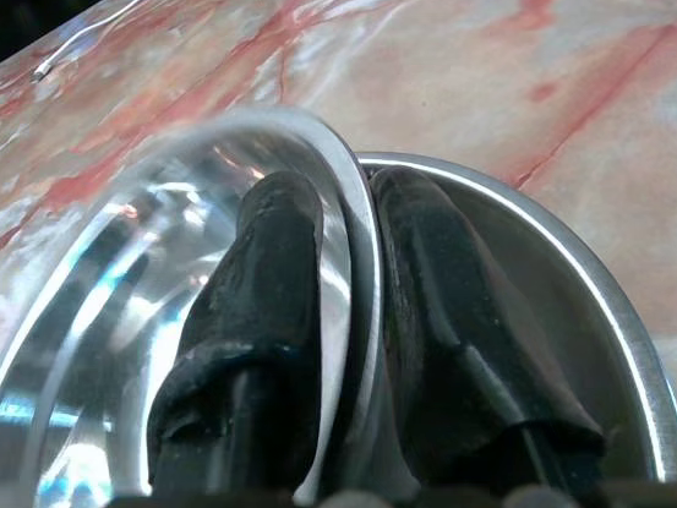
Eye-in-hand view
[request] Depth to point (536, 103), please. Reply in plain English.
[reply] Approximately 194 millimetres.
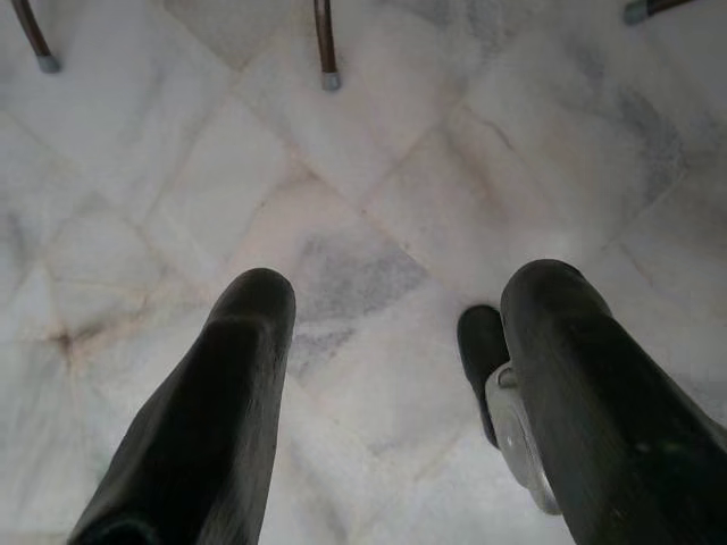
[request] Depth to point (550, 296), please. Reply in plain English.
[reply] Approximately 87 millimetres.
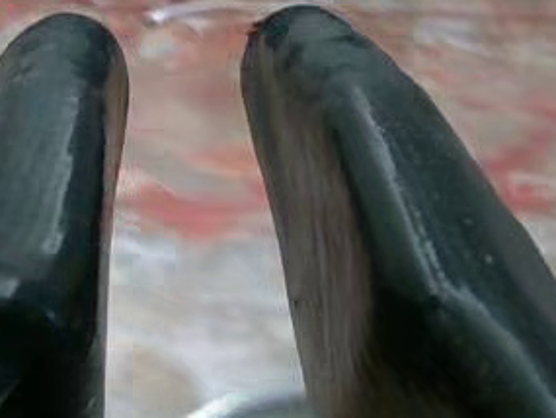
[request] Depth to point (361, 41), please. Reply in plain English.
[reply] Approximately 88 millimetres.
